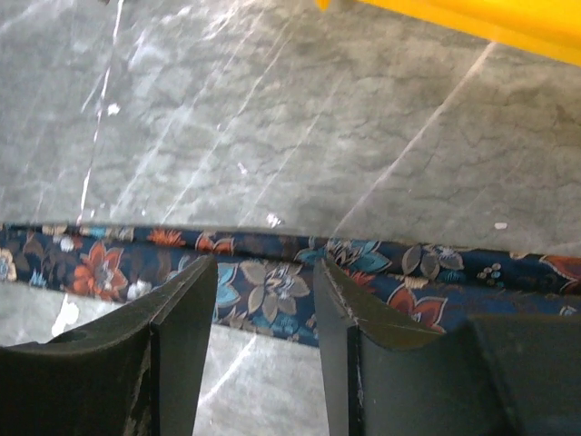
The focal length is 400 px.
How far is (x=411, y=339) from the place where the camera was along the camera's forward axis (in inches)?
2.80

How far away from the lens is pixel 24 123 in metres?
0.24

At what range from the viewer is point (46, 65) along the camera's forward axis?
22.9 cm

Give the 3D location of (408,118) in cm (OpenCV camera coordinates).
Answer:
(5.0, -4.2, 16.9)

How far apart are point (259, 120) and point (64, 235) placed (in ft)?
0.43

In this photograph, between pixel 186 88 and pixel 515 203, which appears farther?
pixel 186 88

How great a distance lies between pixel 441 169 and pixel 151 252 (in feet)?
0.47

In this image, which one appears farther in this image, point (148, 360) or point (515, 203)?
point (515, 203)

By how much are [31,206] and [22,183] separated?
1.6 centimetres

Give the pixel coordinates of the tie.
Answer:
(24, 259)

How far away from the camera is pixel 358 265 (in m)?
0.17

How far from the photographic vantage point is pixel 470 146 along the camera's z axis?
16.2 cm

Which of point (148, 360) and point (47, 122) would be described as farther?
point (47, 122)

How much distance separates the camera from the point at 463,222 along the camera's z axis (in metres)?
0.17

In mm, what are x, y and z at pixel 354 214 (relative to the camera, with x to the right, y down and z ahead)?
(29, -1, 179)

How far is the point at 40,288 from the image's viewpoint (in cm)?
24.3

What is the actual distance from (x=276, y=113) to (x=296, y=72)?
0.02m

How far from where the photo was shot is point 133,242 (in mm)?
206
